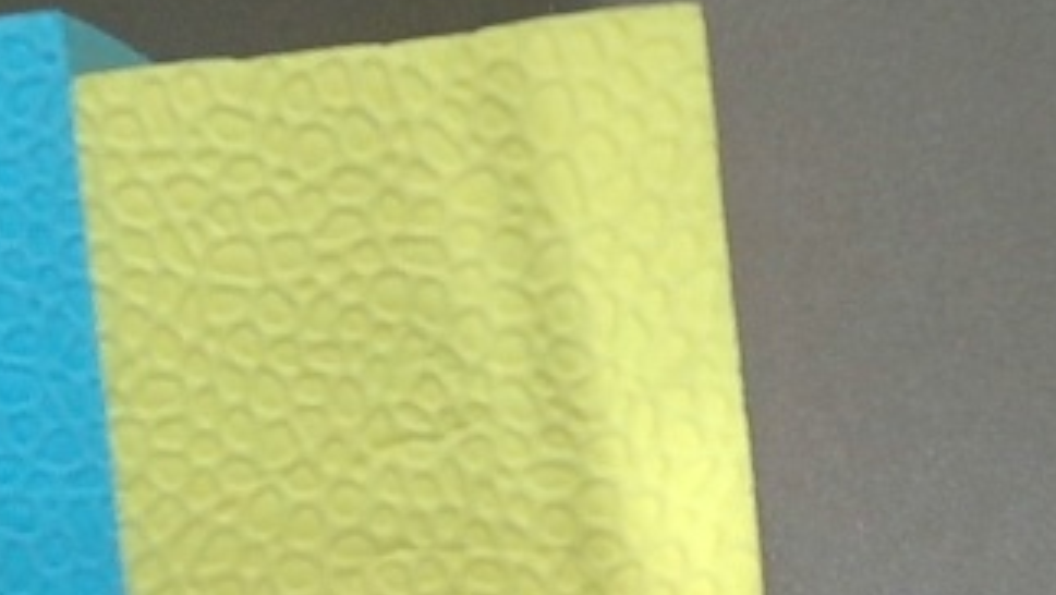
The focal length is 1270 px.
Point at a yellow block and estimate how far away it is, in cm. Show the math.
Pixel: (416, 295)
Edge pixels: (106, 385), (731, 319)
Span in the image = √((731 − 106)² + (385 − 319)²) = 628 px
Real span ≈ 5.8 cm
Depth = focal length × real span ÷ span in the image = 1270 × 5.8 ÷ 628 = 11.7 cm
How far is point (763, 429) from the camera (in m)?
0.178
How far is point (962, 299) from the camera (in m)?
0.176
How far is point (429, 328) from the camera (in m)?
0.117
